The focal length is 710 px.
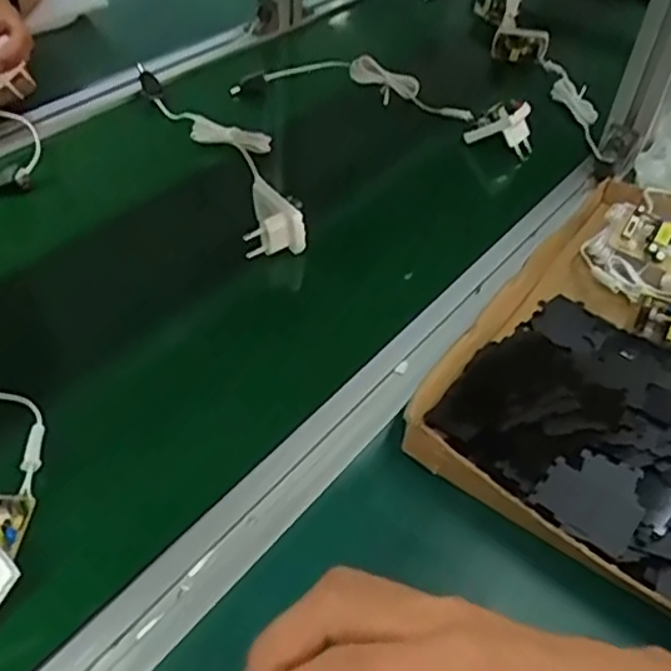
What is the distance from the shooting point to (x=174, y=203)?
84.2 cm

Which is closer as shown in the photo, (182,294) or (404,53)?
(182,294)

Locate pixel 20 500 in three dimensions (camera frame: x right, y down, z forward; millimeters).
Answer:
(-171, 89, 386)

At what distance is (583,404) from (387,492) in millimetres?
130

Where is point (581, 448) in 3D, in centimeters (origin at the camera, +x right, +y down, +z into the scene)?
(14.0, 6.5, 40.5)

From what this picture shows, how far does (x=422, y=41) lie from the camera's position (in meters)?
1.04

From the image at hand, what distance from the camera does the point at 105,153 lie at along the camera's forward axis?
2.671ft

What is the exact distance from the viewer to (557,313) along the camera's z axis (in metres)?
0.52

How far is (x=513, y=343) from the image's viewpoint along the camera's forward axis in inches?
19.11

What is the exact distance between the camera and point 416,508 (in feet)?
1.40

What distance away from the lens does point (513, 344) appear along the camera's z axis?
19.04 inches

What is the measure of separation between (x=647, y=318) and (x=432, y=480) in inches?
7.94

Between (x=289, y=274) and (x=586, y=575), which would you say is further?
(x=289, y=274)

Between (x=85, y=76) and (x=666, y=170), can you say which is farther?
(x=85, y=76)

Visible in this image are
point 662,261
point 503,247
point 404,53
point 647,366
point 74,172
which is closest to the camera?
point 647,366

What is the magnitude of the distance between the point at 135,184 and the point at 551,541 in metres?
0.64

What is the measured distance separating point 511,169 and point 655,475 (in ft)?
1.28

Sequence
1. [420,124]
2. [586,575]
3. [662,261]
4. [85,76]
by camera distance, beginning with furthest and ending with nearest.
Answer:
[85,76]
[420,124]
[662,261]
[586,575]

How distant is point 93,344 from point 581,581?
733mm

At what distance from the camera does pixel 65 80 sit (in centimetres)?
96.6

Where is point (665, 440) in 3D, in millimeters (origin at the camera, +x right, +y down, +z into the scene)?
(192, 61, 414)

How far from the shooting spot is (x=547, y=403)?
0.43 meters
